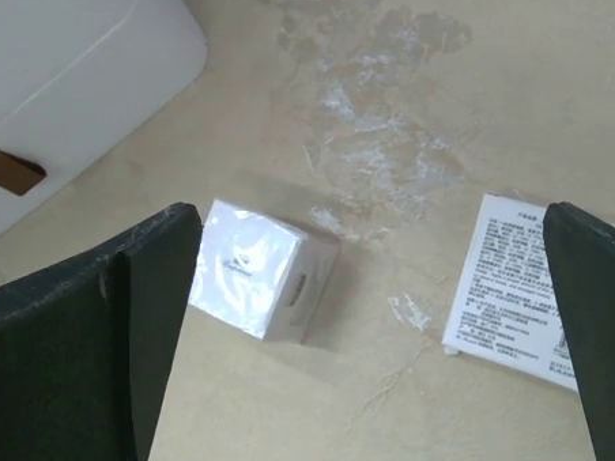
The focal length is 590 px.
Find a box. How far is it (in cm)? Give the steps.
Pixel: (257, 269)
Opposite edges: (236, 326), (278, 220)
Size in the image = sqrt((278 - 236)^2 + (326 - 220)^2) = 114 px
Real size: about 5.4 cm
Distance = focal length * real size / size in the image = 590 * 5.4 / 114 = 27.9 cm
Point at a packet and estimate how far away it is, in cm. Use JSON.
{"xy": [506, 290], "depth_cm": 28.5}
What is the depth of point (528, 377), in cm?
28.3
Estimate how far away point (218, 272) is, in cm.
29.3
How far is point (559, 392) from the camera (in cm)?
27.7
